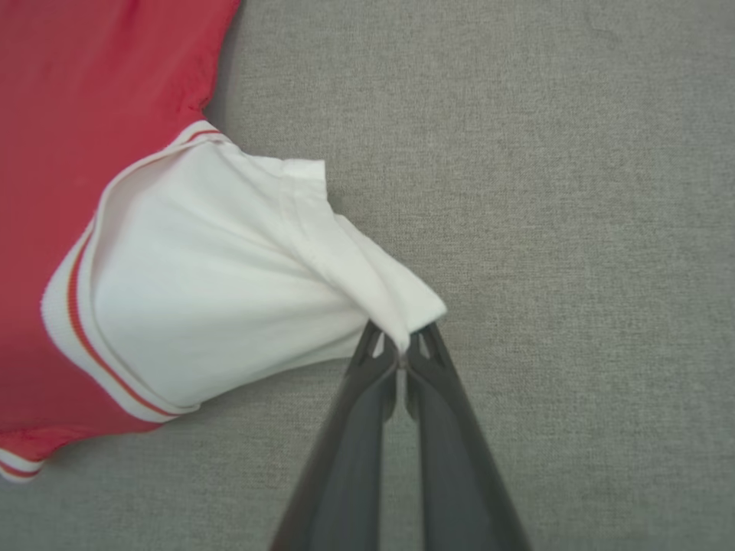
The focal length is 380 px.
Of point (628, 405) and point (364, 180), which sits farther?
point (364, 180)

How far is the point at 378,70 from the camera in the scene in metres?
0.203

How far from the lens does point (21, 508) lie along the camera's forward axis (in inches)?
6.80

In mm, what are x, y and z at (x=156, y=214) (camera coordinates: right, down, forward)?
(-70, -20, 127)

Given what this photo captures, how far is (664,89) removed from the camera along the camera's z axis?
177 millimetres

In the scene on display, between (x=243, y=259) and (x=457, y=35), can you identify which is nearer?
(x=243, y=259)

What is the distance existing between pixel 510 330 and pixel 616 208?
0.076m

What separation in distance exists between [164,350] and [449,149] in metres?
0.148

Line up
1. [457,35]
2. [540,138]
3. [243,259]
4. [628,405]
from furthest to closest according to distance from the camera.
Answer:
[457,35] > [540,138] > [628,405] > [243,259]

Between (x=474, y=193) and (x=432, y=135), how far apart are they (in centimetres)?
3.8

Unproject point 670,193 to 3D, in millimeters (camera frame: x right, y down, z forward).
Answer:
(139, -38, 161)

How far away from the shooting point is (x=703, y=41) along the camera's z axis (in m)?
0.184

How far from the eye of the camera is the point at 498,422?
0.480 feet

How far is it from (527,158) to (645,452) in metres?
0.134

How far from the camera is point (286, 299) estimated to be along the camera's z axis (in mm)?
112

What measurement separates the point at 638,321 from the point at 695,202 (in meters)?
0.065

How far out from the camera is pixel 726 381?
0.137 metres

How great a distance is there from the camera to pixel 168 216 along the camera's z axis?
0.126 meters

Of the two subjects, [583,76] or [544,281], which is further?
[583,76]

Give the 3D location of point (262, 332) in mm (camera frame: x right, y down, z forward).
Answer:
(-32, 18, 118)

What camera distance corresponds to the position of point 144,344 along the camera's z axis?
0.397ft

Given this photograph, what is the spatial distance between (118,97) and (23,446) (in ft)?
0.581

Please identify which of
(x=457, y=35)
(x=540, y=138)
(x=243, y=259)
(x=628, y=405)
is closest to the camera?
(x=243, y=259)
